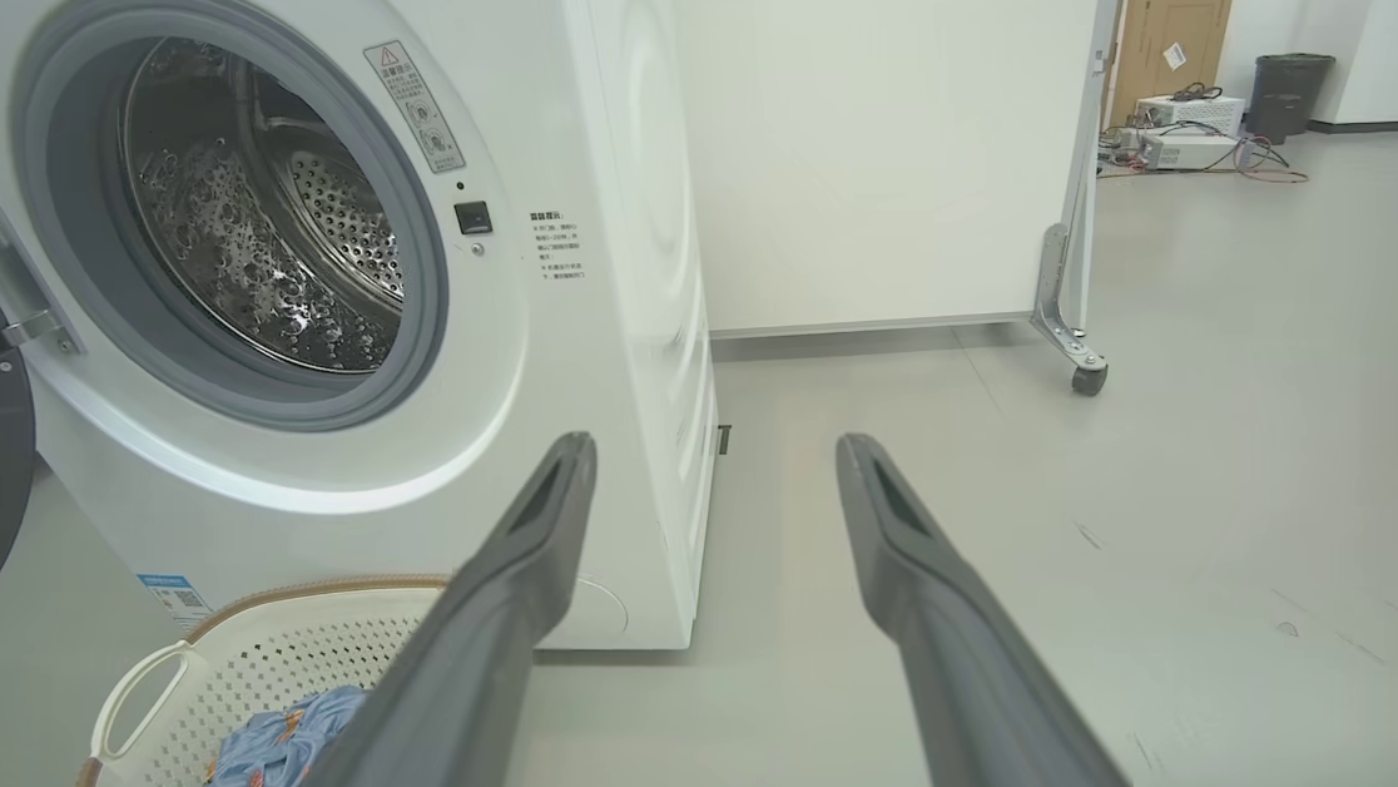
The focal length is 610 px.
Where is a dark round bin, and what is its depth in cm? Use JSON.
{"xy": [1287, 89], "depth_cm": 224.3}
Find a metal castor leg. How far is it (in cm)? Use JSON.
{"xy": [1069, 333], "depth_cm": 102.6}
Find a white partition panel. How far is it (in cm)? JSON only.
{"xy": [880, 132], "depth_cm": 95.1}
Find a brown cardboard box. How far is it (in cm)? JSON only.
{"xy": [1183, 8], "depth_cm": 235.0}
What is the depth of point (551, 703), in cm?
61.8
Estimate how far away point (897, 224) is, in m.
1.021
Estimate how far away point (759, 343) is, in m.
1.267
